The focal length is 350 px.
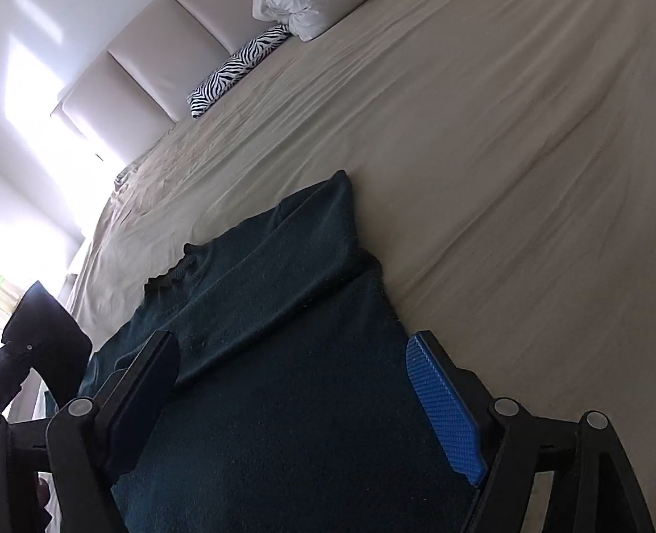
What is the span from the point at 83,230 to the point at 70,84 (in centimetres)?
90.1

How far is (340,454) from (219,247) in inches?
11.56

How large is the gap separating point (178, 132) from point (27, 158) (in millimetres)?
1071

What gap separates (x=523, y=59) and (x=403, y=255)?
0.794ft

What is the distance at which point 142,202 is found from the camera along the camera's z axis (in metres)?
0.933

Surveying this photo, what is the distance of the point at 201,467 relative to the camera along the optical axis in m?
0.215

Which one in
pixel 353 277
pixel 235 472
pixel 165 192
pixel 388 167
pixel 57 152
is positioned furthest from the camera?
pixel 57 152

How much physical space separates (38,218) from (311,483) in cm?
224.2

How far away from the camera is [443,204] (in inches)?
9.51

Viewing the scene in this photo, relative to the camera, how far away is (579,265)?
0.506 feet

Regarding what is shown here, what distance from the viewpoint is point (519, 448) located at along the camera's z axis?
0.201 ft

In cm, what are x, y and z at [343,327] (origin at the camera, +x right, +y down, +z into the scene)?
(1.0, 4.0, 22.8)

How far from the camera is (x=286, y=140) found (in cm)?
48.5

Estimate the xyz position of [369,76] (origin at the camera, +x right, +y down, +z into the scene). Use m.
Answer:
(0.064, -0.268, 0.448)

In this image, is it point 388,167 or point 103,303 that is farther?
point 103,303

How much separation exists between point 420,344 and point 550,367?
0.086 m

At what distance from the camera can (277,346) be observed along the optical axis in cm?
25.0

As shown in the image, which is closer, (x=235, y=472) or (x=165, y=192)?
(x=235, y=472)

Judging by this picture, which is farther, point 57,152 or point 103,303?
point 57,152

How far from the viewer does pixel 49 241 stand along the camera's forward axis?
1587 mm

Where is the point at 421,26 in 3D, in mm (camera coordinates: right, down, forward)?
(158, -372, 448)

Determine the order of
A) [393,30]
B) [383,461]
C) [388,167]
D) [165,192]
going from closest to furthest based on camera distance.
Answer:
[383,461] < [388,167] < [393,30] < [165,192]

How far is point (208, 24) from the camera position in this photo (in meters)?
1.235
